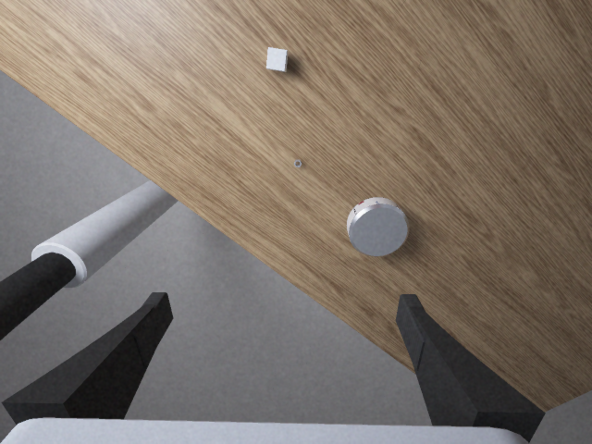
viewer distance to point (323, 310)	1.368m
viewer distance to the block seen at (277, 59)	0.333m
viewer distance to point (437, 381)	0.098m
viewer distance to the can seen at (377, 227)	0.403m
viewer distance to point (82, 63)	0.362m
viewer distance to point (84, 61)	0.361m
